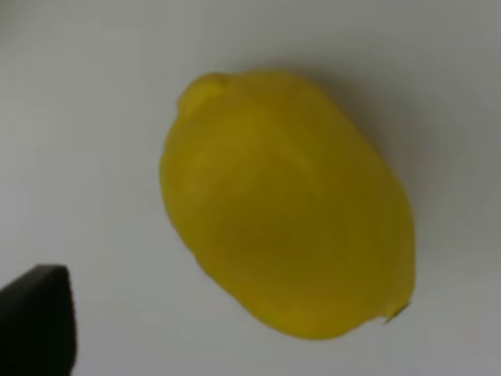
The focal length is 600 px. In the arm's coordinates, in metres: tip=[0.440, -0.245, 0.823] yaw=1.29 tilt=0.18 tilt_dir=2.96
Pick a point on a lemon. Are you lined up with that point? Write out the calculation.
Lemon: at (286, 203)
Spot straight below the gripper: (309, 218)
Gap right in the image ≈ -0.006 m
Gap up in the image ≈ 0.004 m
Image right, in the arm's axes = (cos(yaw), sin(yaw)) = (cos(1.29), sin(1.29)) = (0.277, 0.961)
Image up, in the arm's axes = (-sin(yaw), cos(yaw)) = (-0.961, 0.277)
Move = gap right × image right + gap up × image up = -0.006 × (0.277, 0.961) + 0.004 × (-0.961, 0.277) = (-0.006, -0.005) m
Target = tip + move = (0.440, -0.245) + (-0.006, -0.005) = (0.434, -0.250) m
Distance to move = √((-0.006)² + (-0.005)²) = 0.008 m
Lined up (within 0.02 m)? 0.008 < 0.02, so yes
